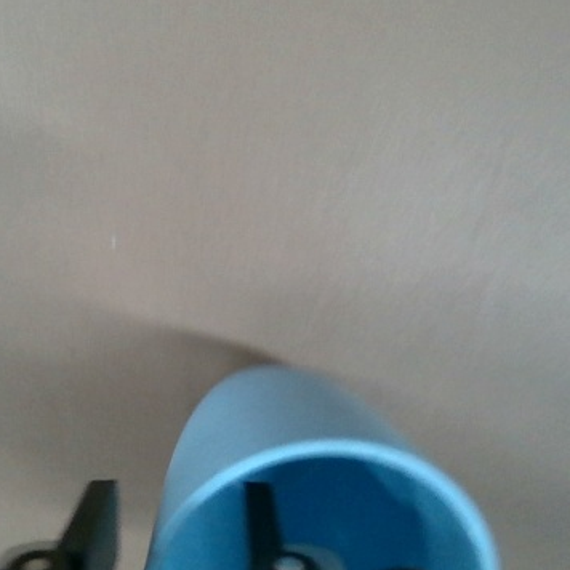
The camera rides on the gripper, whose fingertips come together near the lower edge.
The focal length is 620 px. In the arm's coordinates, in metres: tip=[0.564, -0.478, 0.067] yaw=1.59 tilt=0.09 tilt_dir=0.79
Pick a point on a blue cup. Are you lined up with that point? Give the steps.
Blue cup: pixel (365, 508)
Going straight down, the gripper lands at: (177, 542)
Error right in the image ≈ 0.055 m
Error up in the image ≈ 0.000 m
Image right, in the arm's axes = (cos(yaw), sin(yaw)) = (cos(1.59), sin(1.59)) = (-0.019, 1.000)
Image up, in the arm's axes = (-sin(yaw), cos(yaw)) = (-1.000, -0.019)
Move = error right × image right + error up × image up = 0.055 × (-0.019, 1.000) + 0.000 × (-1.000, -0.019) = (-0.001, 0.055) m
Goal = tip + move = (0.564, -0.478) + (-0.001, 0.055) = (0.563, -0.423) m
Distance to move = √((-0.001)² + 0.055²) = 0.055 m
Lined up (within 0.02 m)? 0.055 ≥ 0.02, so no
